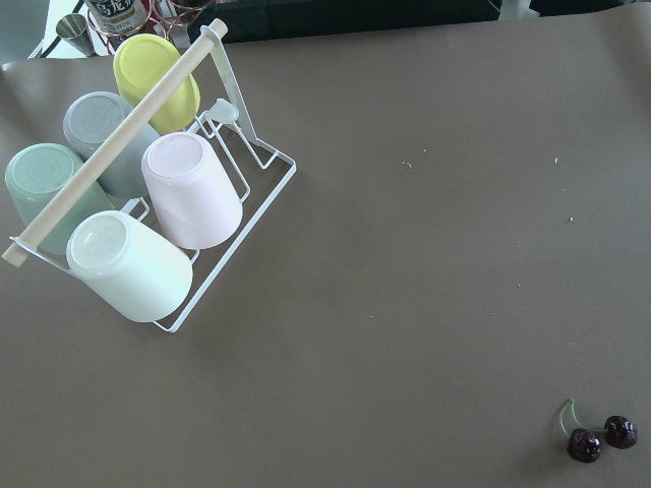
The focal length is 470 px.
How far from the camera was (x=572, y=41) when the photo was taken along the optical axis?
581 mm

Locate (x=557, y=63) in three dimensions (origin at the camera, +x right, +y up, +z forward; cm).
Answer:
(28.1, 22.2, 57.2)

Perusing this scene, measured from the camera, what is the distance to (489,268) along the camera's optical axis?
1.622ft

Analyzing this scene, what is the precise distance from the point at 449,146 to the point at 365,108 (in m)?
0.108

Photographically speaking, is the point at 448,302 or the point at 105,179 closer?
the point at 105,179

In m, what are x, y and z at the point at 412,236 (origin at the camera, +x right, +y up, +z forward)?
(0.093, 0.011, 0.509)

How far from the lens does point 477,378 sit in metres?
0.460

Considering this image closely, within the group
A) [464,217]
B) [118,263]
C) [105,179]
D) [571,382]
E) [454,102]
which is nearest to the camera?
[118,263]

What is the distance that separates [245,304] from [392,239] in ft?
0.557

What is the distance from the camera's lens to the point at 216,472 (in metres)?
0.442

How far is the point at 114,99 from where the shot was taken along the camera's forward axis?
1.270 feet

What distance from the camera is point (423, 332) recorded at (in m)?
0.476

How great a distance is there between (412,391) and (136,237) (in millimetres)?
289

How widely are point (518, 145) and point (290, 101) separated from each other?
270 mm

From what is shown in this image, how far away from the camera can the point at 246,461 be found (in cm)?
44.4

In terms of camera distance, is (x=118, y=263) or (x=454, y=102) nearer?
(x=118, y=263)

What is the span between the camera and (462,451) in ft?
1.442

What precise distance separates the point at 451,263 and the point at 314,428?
0.216m

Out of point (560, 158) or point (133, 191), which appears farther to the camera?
point (560, 158)

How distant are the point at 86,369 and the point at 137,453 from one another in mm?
100

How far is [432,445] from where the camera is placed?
442 millimetres

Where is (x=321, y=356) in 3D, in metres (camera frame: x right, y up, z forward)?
(-0.004, -0.110, 0.472)

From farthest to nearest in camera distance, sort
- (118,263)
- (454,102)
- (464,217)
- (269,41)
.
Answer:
(269,41), (454,102), (464,217), (118,263)
